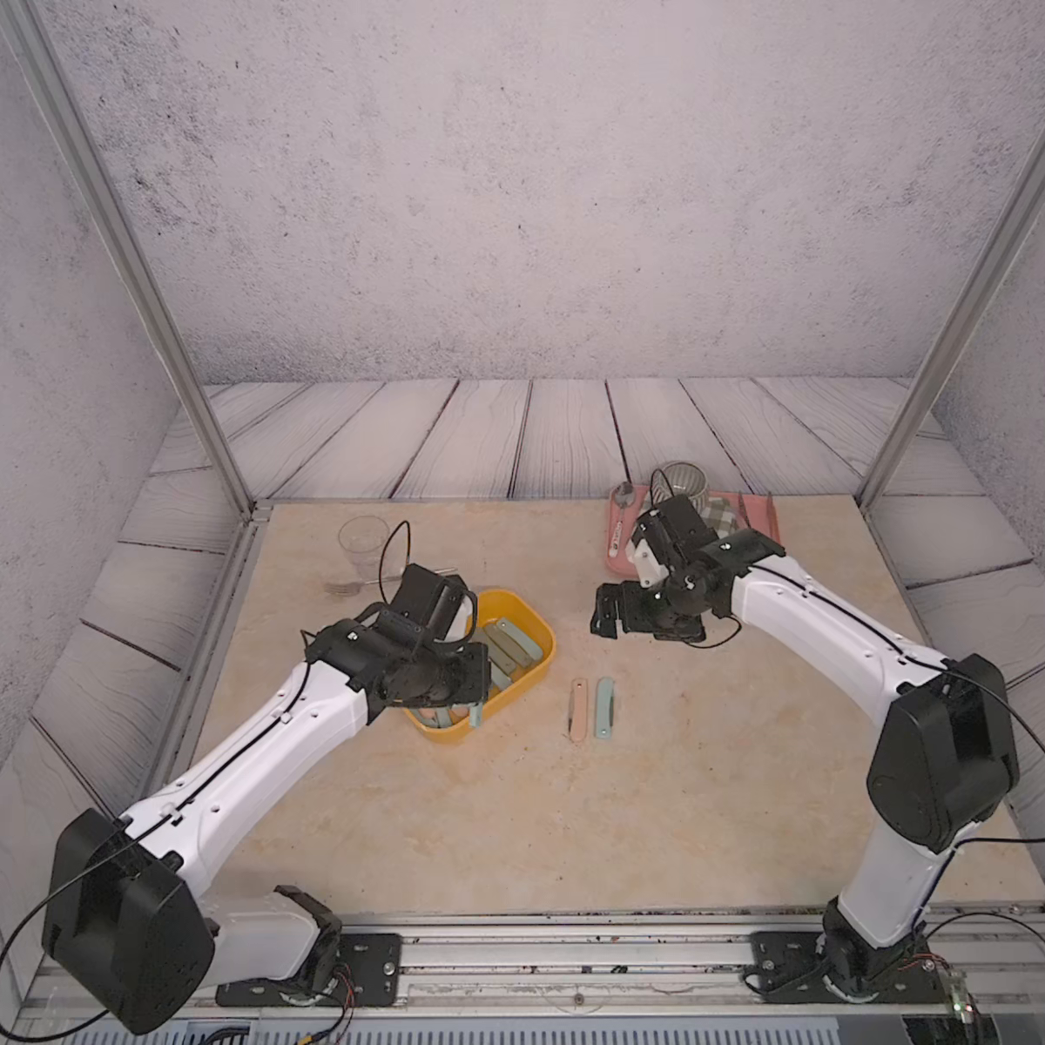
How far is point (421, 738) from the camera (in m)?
0.932
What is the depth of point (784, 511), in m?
1.221
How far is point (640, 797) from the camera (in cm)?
88.0
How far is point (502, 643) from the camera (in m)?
1.030
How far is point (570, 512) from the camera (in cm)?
122.7
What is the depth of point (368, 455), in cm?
119.9
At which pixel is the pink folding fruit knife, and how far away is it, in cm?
(577, 716), 95.1 cm
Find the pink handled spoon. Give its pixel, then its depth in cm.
(623, 492), 123.1 cm
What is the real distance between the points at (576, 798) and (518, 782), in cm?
8.0
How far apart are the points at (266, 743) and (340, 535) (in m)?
0.623
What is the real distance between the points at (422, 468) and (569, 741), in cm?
56.8
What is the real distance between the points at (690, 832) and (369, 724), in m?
0.501
